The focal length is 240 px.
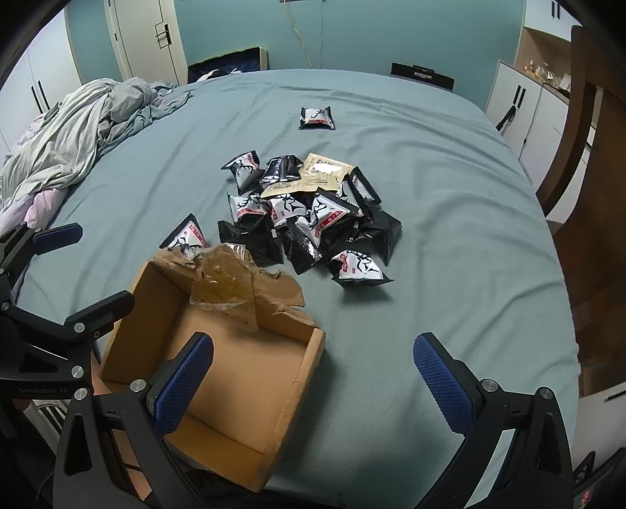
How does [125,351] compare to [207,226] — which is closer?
[125,351]

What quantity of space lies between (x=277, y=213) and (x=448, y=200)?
24.9cm

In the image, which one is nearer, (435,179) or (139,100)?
(435,179)

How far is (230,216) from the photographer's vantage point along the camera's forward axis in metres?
0.309

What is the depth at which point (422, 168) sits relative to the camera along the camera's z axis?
34.8 cm

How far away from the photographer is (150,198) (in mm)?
342

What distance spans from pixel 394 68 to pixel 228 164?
1521mm

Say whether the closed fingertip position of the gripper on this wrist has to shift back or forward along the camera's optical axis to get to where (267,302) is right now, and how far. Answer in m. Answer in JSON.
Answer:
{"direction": "forward", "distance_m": 0.039}

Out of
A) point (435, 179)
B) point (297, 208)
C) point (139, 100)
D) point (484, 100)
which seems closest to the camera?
point (297, 208)

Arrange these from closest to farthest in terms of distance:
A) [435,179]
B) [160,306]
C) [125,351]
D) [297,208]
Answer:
[125,351], [160,306], [297,208], [435,179]

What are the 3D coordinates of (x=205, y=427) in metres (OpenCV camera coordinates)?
(-0.106, 0.160, 0.183)

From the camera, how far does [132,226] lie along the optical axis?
0.310 metres

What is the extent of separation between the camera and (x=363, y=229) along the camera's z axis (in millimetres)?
254

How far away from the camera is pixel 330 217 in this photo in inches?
9.27

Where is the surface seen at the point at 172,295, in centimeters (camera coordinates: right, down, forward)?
(-15.4, 3.2, 23.2)

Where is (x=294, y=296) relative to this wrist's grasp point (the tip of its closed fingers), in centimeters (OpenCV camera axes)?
(-1.5, -1.3, 5.6)

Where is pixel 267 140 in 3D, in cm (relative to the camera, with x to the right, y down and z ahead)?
(-8.3, -23.2, 40.0)

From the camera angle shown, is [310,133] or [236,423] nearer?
[236,423]

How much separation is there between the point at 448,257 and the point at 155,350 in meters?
0.359

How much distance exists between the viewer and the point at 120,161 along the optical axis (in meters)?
0.440

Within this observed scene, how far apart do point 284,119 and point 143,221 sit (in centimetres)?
34.8

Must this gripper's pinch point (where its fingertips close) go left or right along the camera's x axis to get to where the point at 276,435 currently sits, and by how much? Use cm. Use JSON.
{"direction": "left", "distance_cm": 2.4}

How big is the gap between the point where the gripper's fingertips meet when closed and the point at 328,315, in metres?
0.110

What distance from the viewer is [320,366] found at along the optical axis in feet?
0.699

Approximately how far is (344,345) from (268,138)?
0.383 metres

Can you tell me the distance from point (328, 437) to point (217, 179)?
379 mm

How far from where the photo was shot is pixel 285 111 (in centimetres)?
46.7
